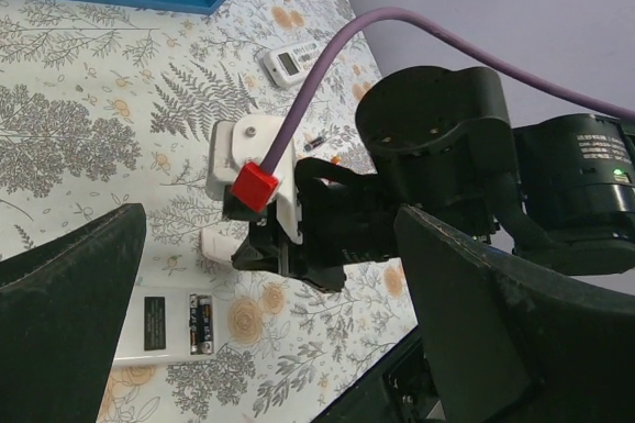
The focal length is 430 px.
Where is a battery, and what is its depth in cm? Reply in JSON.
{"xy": [203, 301], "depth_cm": 34.9}
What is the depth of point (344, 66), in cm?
71.1
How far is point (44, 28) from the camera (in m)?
0.359
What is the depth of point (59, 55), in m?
0.359
